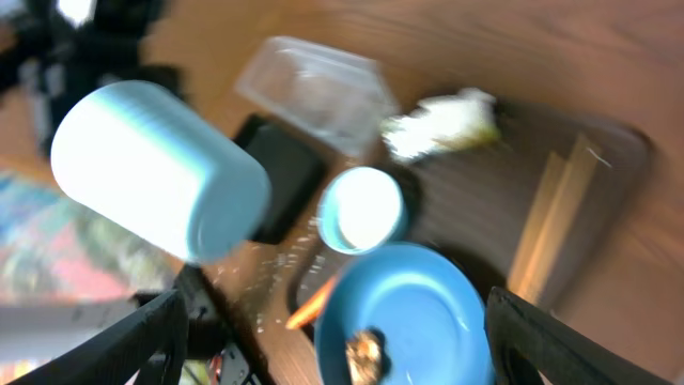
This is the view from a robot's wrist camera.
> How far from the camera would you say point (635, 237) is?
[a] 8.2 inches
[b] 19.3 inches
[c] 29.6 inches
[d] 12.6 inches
d
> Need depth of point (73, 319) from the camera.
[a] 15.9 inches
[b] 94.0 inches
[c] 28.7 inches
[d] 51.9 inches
a
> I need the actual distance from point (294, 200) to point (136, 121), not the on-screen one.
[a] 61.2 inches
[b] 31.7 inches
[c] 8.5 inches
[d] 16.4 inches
d
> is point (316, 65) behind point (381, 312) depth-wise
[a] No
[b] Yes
b
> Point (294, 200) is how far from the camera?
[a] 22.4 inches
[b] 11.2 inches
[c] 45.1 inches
a
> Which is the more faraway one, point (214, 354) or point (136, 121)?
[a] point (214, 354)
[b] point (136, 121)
a
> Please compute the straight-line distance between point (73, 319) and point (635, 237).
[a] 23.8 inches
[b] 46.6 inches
a
